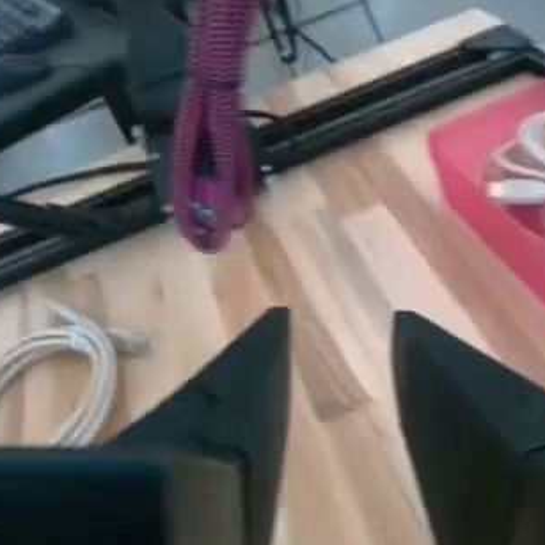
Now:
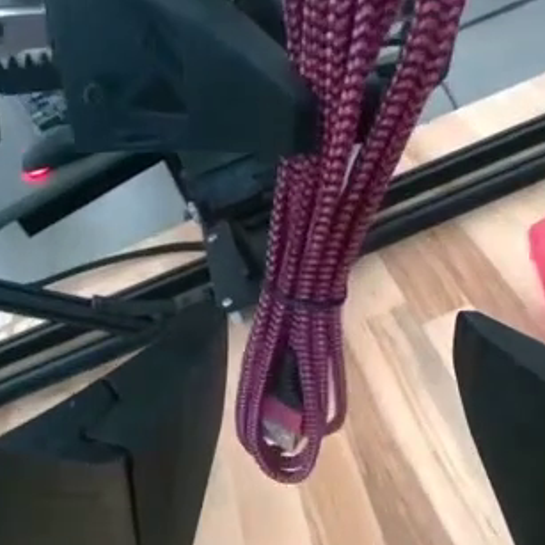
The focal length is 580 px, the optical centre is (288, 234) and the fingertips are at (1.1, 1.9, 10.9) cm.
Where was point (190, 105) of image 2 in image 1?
out of view
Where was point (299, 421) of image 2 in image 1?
[215, 190]
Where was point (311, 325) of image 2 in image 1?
[220, 103]
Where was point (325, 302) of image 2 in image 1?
[228, 83]
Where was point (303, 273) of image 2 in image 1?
[211, 56]
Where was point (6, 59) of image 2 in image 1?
out of view
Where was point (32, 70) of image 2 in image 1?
out of view
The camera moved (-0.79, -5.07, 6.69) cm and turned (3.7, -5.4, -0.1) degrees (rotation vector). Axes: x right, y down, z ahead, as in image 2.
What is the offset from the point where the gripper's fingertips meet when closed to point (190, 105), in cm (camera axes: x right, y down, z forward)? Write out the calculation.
In image 1: out of view, so can't triangulate
Depth ≈ 11.7 cm
Right of the camera = (x − centre x) × depth ÷ focal length = (190 − 288) × 11.7 ÷ 580 = -2.0 cm
Down from the camera = (y − centre y) × depth ÷ focal length = (105 − 234) × 11.7 ÷ 580 = -2.6 cm
Offset = (right, down, depth) − fingertips = (-2.0, -2.6, 11.7) − (1.1, 1.9, 10.9) = (-3.1, -4.5, 0.8) cm
Would closing now pinch that exact spot? no
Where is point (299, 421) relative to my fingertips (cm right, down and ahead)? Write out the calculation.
In image 1: (215, 190)
Lens distortion: small
Corrected for the turn = (215, 190) rotated by (-3.7, 5.4, 0.1) degrees = (270, 228)
Disparity in y = 228 − 421 = -193 px
Pixels from centre = 228 − 234 = -6 px
Depth = (focal length × move down − pixels from centre × move ahead) ÷ disparity = (580 × (-5.07) − (-6) × 6.69) ÷ (-193) = (-2940.6 − (-40.14)) ÷ (-193) = -2900.46 ÷ (-193) = 15.0 cm
Right of the camera = (x − centre x) × depth ÷ focal length = (299 − 288) × 15.0 ÷ 580 = 0.3 cm
Down from the camera = (y − centre y) × depth ÷ focal length = (421 − 234) × 15.0 ÷ 580 = 4.8 cm
Offset = (right, down, depth) − fingertips = (0.3, 4.8, 15.0) − (1.1, 1.9, 10.9) = (-0.8, 2.9, 4.1) cm
Would closing now pinch that exact spot? no
